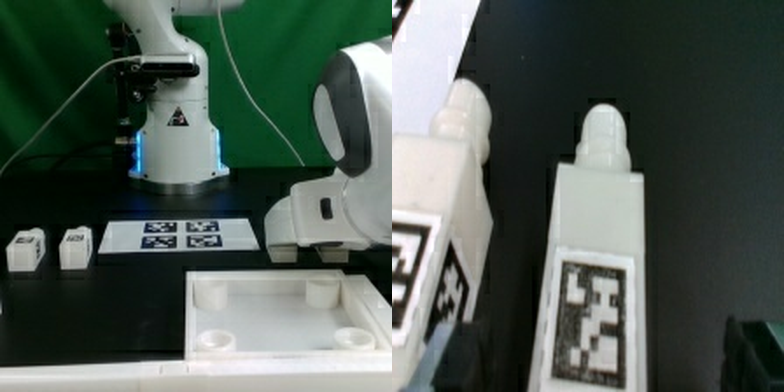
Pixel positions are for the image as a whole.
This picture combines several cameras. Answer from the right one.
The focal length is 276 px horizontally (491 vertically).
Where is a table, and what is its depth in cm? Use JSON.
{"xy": [707, 105], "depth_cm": 15.3}
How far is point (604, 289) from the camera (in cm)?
8.0
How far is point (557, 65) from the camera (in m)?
0.166
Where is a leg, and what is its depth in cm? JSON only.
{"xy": [599, 228], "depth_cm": 8.8}
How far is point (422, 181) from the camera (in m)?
0.095
